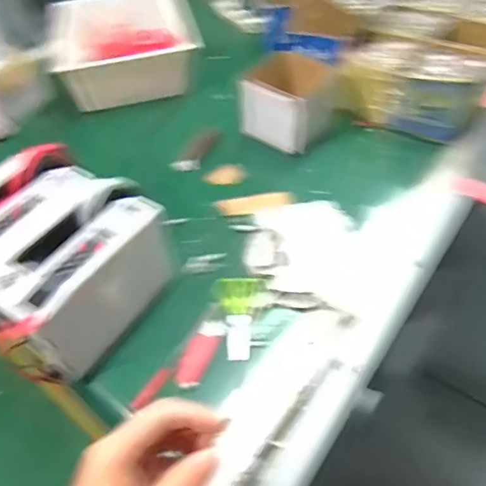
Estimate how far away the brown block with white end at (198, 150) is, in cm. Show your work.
Edges: (215, 129), (179, 171)
Real size ≈ 10.7 cm
Size in pixels = √((215 − 179)² + (171 − 129)²) = 55 px
Focal length ≈ 460 px
Distance from the camera = focal length × real size / size in pixels = 460 × 10.7 / 55 = 89.5 cm
